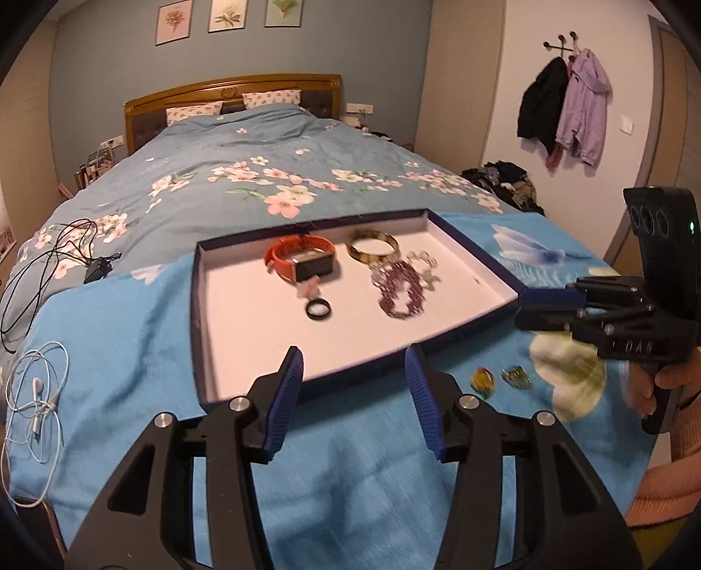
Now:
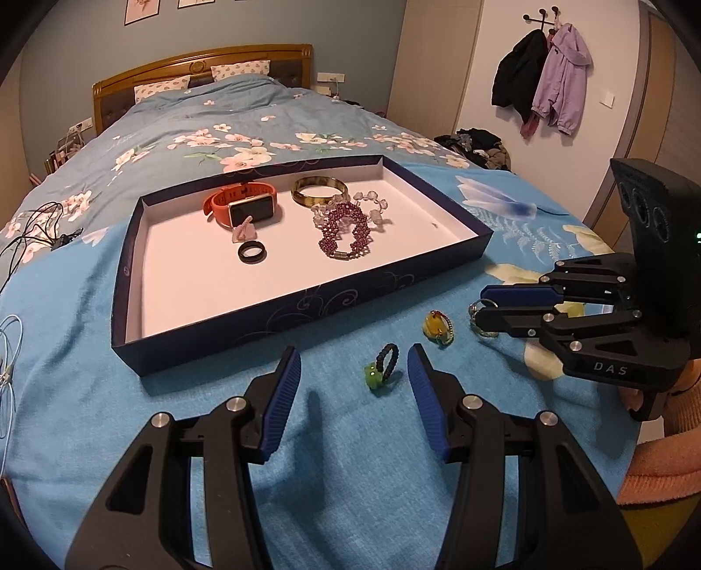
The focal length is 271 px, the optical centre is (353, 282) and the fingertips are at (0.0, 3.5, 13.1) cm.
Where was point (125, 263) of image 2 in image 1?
[195, 315]
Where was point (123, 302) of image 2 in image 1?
[199, 356]
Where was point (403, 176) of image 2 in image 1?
[446, 230]
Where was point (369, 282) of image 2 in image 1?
[429, 344]
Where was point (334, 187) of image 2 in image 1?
[384, 241]
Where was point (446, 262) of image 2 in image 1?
[489, 319]
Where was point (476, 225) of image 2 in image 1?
[515, 283]
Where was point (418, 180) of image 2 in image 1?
[461, 236]
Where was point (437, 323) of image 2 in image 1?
[483, 378]
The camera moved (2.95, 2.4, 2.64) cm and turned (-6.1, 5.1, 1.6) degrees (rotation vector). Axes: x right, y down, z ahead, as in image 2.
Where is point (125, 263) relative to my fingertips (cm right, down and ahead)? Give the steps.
In image 1: (195, 315)
Lens distortion: too large to triangulate
Depth by eye ≈ 14.4 cm
Right of the camera ≈ -16.6 cm
Down from the camera ≈ -1.4 cm
From the fingertips = (right, down, depth) − fingertips = (-16.6, -1.4, 14.4) − (0.0, 3.5, 13.1) = (-16.6, -4.9, 1.3) cm
Would the fingertips close on that exact spot? no
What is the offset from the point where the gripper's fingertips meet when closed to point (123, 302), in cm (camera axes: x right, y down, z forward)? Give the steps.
In image 1: (199, 356)
Lens distortion: too large to triangulate
Depth by eye ≈ 12.4 cm
Right of the camera ≈ -14.6 cm
Down from the camera ≈ 1.2 cm
From the fingertips = (right, down, depth) − fingertips = (-14.6, 1.2, 12.4) − (0.0, 3.5, 13.1) = (-14.6, -2.3, -0.7) cm
Would the fingertips close on that exact spot? no
